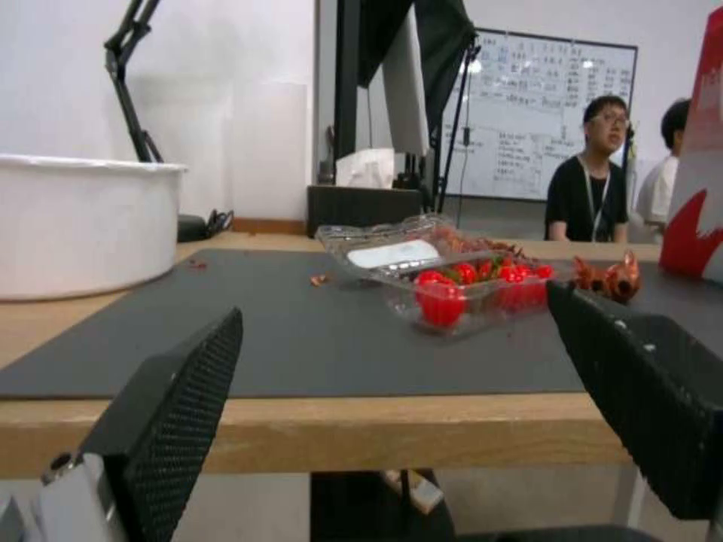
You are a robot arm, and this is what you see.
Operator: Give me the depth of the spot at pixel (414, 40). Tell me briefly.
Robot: The spot at pixel (414, 40) has a depth from the camera of 1249 millimetres.
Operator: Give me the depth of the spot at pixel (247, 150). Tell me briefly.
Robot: The spot at pixel (247, 150) has a depth from the camera of 745 millimetres.
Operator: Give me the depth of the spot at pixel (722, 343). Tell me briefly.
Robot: The spot at pixel (722, 343) has a depth from the camera of 292 millimetres.
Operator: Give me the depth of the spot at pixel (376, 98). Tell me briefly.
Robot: The spot at pixel (376, 98) has a depth from the camera of 2564 millimetres.
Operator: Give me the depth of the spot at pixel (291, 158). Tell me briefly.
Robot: The spot at pixel (291, 158) has a depth from the camera of 759 millimetres.
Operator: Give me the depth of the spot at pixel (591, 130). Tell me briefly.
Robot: The spot at pixel (591, 130) has a depth from the camera of 1870 millimetres.
